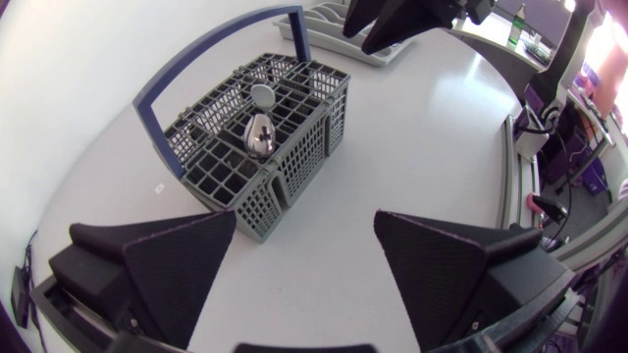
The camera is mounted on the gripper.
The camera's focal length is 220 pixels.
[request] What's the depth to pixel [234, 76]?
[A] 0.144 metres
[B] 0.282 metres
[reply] B
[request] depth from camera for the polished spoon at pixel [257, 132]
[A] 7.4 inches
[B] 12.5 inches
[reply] A
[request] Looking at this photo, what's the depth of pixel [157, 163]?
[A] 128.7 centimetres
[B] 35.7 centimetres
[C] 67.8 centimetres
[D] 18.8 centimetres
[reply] B
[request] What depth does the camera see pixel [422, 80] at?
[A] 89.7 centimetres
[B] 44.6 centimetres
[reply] B
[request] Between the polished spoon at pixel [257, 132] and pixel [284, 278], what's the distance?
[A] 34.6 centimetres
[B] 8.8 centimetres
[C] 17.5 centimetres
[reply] C
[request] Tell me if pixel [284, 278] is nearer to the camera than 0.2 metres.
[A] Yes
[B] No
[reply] B
